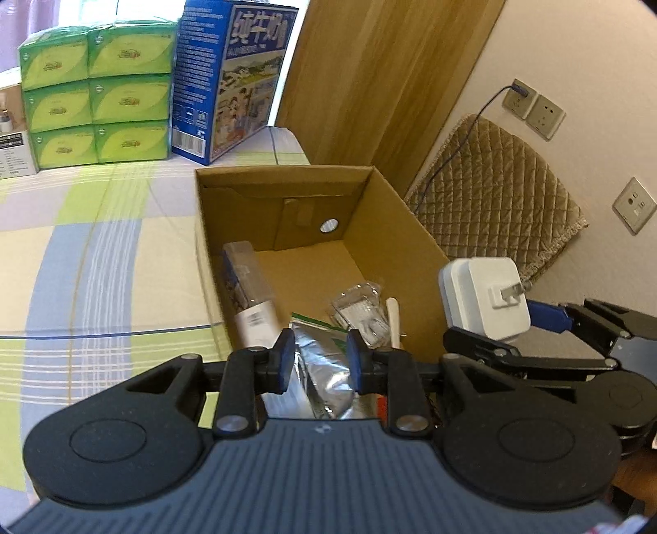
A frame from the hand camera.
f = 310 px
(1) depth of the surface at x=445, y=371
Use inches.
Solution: around 3.4 in
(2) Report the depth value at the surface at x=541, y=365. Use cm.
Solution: around 11.1 cm
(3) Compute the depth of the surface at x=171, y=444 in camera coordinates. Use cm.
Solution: around 4.9 cm
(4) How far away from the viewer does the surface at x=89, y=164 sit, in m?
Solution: around 0.396 m
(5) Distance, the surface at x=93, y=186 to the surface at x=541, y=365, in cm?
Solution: around 55.9 cm
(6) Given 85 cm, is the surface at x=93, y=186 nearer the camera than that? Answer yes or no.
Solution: yes
